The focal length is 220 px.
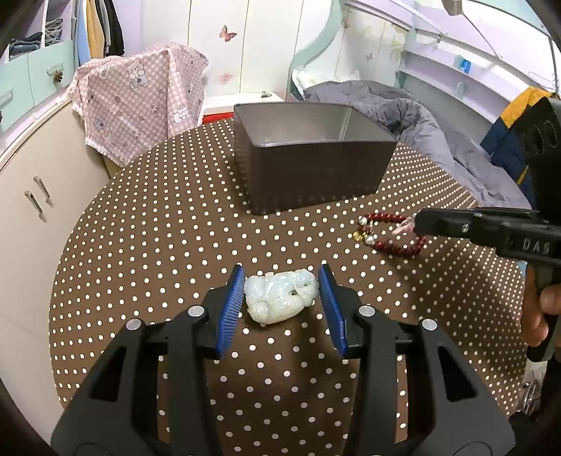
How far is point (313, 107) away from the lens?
22.2 centimetres

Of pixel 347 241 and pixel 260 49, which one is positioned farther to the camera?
pixel 260 49

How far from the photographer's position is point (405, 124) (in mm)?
926

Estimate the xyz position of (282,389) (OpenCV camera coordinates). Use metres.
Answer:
(0.000, 0.099, 0.095)

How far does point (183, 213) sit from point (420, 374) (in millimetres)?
196

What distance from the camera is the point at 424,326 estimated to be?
0.203 feet

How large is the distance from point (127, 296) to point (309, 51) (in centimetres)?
180.5

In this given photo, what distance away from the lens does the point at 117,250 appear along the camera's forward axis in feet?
0.465

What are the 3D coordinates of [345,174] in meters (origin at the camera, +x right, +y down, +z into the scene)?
(0.057, -0.038, 0.186)

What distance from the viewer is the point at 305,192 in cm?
18.5

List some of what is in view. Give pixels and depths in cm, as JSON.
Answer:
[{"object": "pink checked cloth", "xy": [140, 105], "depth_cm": 66.6}, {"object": "pale jade carving", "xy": [281, 298], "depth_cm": 11.0}]

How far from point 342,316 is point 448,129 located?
4.728ft

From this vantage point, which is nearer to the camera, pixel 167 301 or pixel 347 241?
pixel 167 301

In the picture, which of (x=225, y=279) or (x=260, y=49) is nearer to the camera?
(x=225, y=279)

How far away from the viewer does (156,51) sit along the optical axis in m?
0.548

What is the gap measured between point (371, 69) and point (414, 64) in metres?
0.469

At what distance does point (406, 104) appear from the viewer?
879 millimetres

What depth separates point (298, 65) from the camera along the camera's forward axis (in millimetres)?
1369
